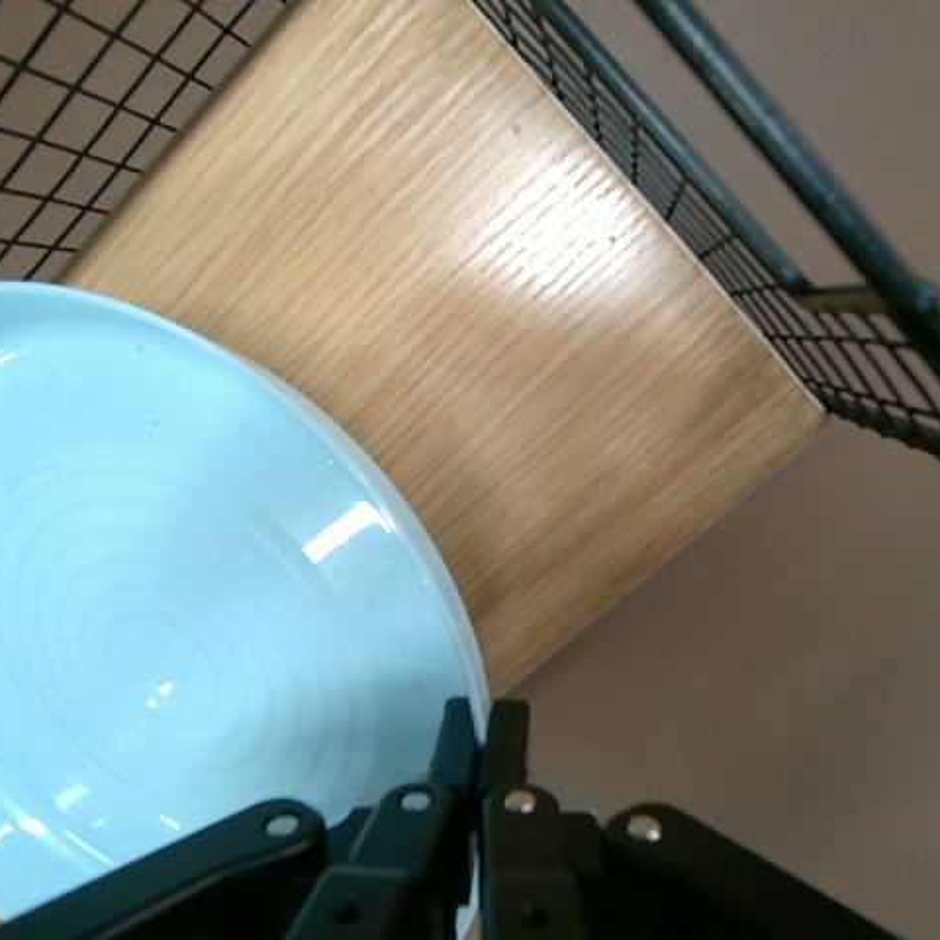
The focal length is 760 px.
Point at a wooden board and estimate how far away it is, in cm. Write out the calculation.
Position in the image: (386, 220)
Edges: (221, 97), (682, 542)
Apparent size = sqrt((682 - 221)^2 + (542 - 97)^2) = 641 px
Real size: about 14.3 cm
Distance = focal length * real size / apparent size = 760 * 14.3 / 641 = 17.0 cm
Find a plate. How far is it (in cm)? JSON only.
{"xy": [187, 615], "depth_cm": 17.6}
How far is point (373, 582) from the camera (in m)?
0.161
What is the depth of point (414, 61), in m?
0.155
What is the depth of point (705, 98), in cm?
31.4
